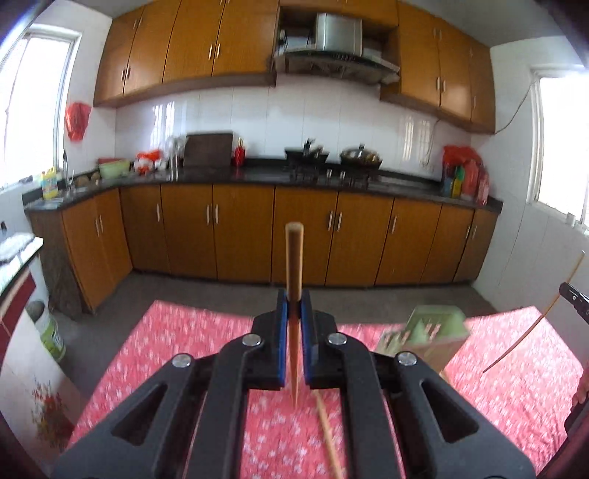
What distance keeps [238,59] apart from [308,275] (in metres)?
1.598

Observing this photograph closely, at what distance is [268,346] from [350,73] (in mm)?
1871

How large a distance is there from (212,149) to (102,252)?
1172 mm

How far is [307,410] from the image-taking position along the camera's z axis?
0.267 meters

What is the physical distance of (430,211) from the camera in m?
1.382

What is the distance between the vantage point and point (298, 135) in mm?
1709

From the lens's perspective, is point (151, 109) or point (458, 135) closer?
point (151, 109)

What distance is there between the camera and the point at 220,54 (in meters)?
1.104

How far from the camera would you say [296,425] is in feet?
0.795

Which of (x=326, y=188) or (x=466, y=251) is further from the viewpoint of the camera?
(x=466, y=251)

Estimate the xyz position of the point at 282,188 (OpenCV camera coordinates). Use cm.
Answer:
(-6.8, -30.9, 130.8)

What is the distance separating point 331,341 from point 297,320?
0.039 meters

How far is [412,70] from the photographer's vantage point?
115.5cm

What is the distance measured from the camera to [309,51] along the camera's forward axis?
3.501 feet

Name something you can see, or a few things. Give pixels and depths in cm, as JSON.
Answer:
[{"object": "pink floral tablecloth", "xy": [183, 331], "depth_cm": 38.2}, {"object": "chopstick", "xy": [294, 265], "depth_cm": 10.0}, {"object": "green utensil holder", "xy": [429, 327], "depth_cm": 29.1}]

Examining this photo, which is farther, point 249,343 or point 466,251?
point 466,251

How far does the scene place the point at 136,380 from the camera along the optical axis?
0.832ft

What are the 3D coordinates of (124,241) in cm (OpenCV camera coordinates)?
(-129.7, 0.9, 138.4)
